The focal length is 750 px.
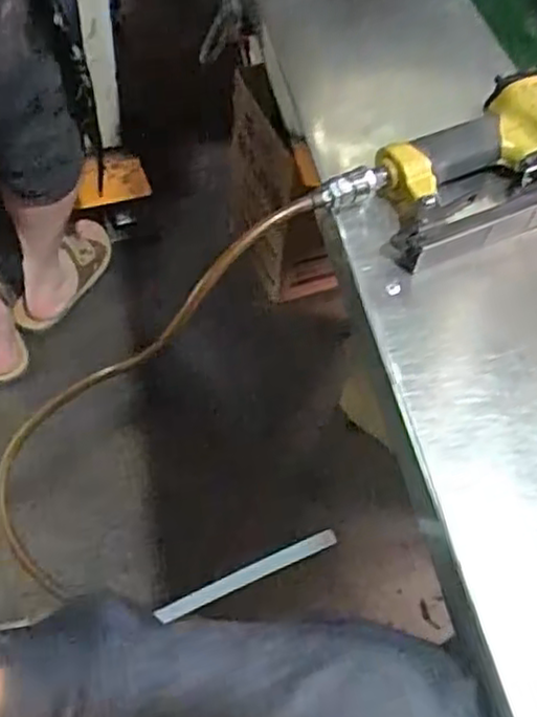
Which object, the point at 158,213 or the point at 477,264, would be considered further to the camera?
the point at 158,213

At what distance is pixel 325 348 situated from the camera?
1.375 meters

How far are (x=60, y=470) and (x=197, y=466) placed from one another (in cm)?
24.5

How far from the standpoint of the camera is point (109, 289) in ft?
4.593

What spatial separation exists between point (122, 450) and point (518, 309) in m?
0.775

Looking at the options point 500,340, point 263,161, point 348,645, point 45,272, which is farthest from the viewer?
point 263,161

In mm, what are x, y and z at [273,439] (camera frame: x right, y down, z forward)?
(9, 139, 1317)

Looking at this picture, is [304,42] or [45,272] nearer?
[45,272]

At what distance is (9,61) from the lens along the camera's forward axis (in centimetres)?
83.4

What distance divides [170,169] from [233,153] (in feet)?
0.445

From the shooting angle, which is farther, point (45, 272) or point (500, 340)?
point (45, 272)

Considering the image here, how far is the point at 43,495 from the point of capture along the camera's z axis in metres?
1.148

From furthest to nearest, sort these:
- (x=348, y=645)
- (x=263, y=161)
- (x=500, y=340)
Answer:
(x=263, y=161) → (x=500, y=340) → (x=348, y=645)

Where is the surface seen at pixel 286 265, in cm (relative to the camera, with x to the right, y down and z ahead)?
(3.2, -17.2, 136.8)

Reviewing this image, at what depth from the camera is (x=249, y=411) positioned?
4.470 ft

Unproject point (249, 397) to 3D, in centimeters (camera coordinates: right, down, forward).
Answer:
(-3.5, 7.0, 137.5)

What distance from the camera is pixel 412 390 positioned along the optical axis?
47.6cm

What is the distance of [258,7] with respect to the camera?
1.278 metres

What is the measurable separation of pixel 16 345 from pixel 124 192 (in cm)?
36.0

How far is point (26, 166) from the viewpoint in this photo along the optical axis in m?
1.029

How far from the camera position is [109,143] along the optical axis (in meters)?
1.581

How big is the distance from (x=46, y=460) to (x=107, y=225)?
504mm

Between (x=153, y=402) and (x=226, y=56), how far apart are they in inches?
26.91
